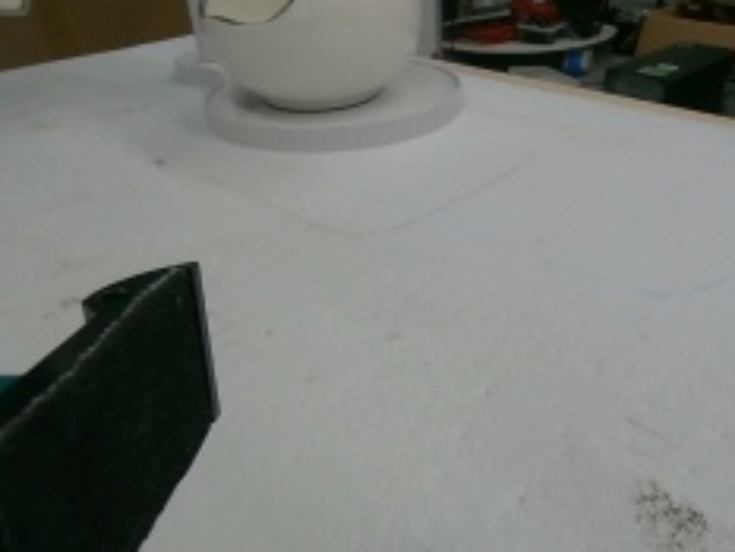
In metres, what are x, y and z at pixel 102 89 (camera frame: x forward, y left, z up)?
(0.547, 0.198, 0.142)

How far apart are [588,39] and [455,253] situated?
9.840 ft

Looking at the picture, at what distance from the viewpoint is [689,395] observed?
0.20m

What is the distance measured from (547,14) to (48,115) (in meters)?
2.96

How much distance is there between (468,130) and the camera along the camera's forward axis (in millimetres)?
414

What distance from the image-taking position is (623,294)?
245 millimetres

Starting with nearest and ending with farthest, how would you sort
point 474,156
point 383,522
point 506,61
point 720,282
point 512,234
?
point 383,522 → point 720,282 → point 512,234 → point 474,156 → point 506,61

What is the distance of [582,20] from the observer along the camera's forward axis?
3.08 metres

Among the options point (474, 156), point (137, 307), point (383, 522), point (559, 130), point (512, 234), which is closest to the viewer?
point (137, 307)

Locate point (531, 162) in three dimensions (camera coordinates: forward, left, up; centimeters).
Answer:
(36.1, -8.9, 6.1)

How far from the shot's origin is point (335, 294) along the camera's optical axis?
0.26 metres

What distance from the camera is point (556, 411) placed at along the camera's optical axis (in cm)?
19.8

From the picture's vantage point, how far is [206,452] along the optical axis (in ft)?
0.65

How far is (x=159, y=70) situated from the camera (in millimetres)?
590

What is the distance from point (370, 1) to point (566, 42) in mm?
2832

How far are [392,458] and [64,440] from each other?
0.436ft

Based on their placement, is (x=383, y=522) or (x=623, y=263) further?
(x=623, y=263)

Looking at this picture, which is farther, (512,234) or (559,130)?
(559,130)

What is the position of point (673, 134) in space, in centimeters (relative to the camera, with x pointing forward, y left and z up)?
(38.2, -18.0, 8.4)

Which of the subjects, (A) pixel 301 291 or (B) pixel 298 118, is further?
(B) pixel 298 118

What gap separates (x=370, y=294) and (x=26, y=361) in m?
0.12

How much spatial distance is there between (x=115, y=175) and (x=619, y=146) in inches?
10.94

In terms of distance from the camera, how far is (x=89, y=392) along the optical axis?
6.9 cm
